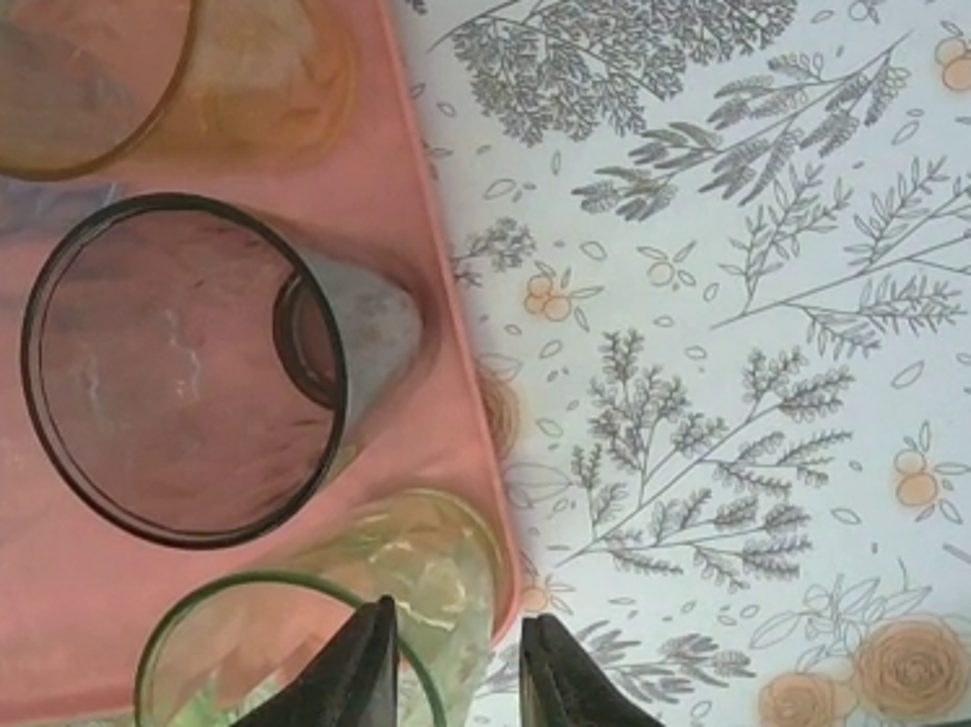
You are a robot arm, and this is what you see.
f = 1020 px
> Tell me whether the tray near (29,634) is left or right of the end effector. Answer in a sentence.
I'm going with left.
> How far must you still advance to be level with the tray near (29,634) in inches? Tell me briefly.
Approximately 6.1 inches.
